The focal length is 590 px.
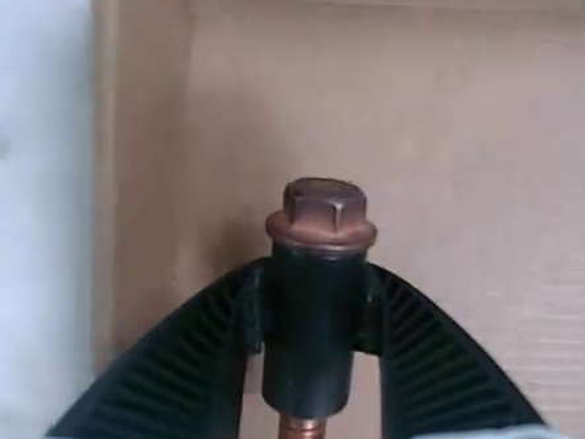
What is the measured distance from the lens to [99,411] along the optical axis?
90 mm

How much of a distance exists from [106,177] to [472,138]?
0.087m

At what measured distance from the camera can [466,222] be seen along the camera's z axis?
15.0 centimetres

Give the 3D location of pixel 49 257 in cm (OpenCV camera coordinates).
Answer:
(-6.3, 1.0, 16.1)

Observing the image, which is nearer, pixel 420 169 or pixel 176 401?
pixel 176 401

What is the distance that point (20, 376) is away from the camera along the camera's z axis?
170 millimetres

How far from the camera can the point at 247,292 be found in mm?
121

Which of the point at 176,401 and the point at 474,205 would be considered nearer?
the point at 176,401

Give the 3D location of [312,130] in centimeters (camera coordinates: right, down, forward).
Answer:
(0.5, -2.2, 14.7)

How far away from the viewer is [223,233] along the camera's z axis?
6.10 inches

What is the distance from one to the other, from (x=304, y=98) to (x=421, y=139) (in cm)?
3.1

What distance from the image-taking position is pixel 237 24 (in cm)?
14.3

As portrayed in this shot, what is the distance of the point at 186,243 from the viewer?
156 millimetres

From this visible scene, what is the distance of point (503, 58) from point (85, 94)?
0.339 ft

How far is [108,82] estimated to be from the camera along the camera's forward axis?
10.4 cm

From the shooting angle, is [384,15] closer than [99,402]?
No

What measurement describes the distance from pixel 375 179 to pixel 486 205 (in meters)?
0.029

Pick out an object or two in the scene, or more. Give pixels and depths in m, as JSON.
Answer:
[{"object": "cardboard box", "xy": [499, 130], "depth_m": 0.145}]
